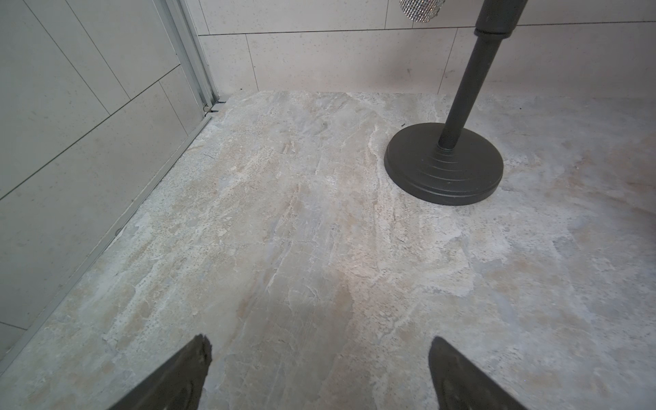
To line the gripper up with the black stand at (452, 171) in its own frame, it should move 0.128 m right and 0.021 m up.
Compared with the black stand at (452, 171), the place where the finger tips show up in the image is lower.
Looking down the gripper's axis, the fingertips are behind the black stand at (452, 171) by 0.152 m.
